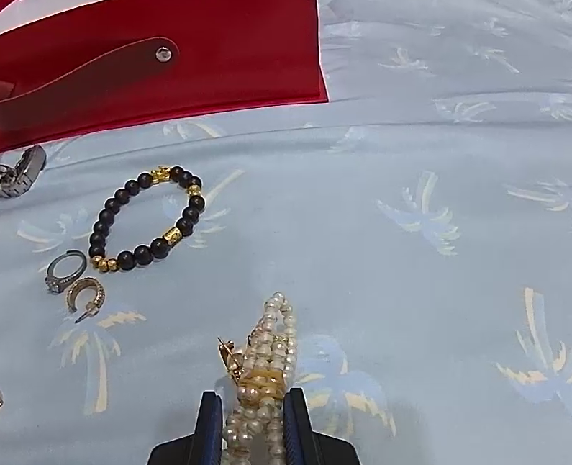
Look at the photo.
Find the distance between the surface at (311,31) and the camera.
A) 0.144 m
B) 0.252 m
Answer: B
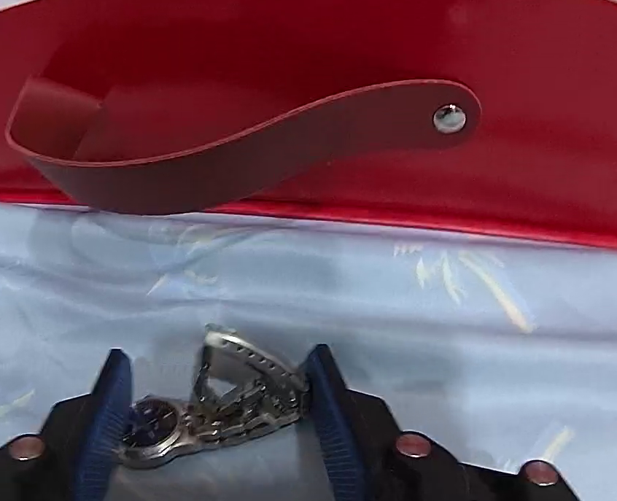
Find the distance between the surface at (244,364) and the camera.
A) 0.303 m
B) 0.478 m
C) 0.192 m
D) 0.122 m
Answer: D
